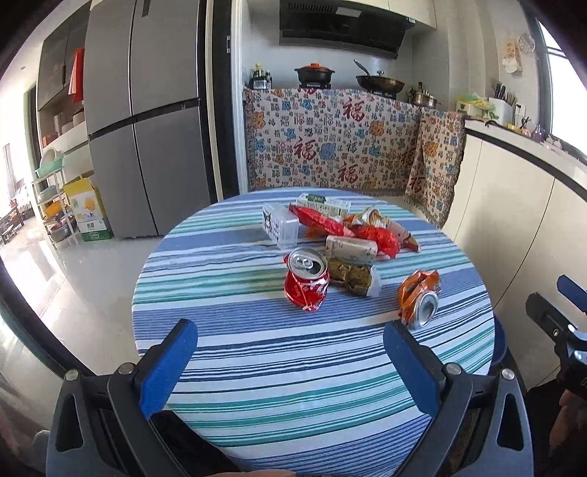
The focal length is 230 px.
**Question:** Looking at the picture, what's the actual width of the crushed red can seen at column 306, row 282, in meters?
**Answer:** about 0.06 m

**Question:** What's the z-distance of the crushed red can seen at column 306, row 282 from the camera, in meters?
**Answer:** about 0.29 m

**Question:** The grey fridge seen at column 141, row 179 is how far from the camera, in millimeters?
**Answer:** about 1063 mm

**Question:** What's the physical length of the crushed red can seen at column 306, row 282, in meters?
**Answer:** about 0.09 m

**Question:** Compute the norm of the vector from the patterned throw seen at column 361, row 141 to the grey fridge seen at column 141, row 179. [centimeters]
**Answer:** about 126 cm

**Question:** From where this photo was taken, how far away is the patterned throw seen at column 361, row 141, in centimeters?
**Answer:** about 105 cm

